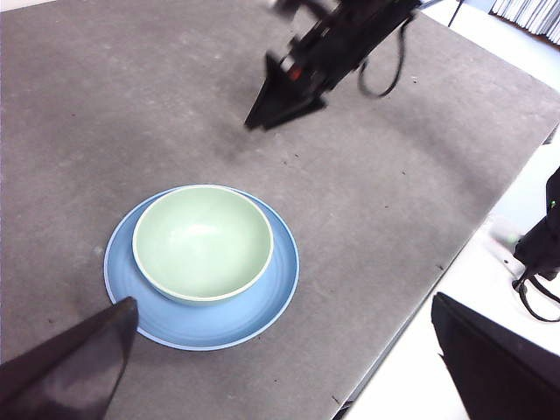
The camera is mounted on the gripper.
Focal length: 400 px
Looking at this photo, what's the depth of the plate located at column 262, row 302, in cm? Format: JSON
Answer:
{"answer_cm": 41.7}
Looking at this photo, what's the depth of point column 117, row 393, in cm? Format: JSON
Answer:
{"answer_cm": 35.2}
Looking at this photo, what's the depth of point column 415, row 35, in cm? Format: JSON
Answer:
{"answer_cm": 88.8}
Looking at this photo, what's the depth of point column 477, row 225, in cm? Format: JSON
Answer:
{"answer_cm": 56.5}
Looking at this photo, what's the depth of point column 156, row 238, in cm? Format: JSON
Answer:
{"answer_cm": 43.1}
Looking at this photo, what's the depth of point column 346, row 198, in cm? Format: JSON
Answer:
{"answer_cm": 54.8}
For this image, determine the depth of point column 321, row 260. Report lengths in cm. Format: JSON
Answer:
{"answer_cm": 47.8}
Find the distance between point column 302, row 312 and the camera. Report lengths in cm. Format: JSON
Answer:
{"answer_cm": 43.3}
